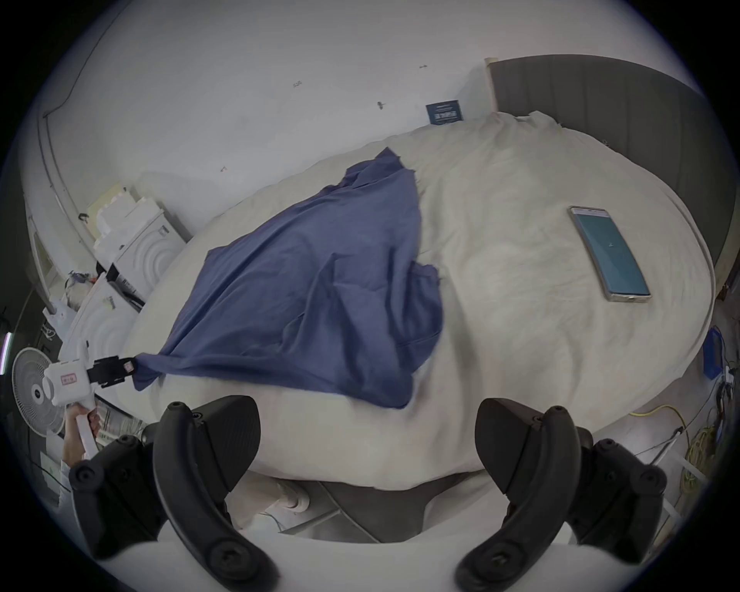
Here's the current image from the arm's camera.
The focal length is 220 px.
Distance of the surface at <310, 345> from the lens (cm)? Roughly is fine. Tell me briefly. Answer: Somewhere near 22 centimetres.
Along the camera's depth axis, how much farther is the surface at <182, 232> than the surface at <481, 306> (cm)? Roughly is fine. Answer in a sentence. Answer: My estimate is 106 centimetres.
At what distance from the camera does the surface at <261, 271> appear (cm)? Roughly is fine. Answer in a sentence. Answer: The depth is 36 centimetres.
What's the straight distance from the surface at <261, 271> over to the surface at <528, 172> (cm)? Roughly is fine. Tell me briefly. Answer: 53 centimetres or so.
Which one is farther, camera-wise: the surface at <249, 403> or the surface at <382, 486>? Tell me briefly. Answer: The surface at <382, 486>.
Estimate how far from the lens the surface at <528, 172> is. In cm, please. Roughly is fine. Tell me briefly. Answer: Looks like 30 centimetres.
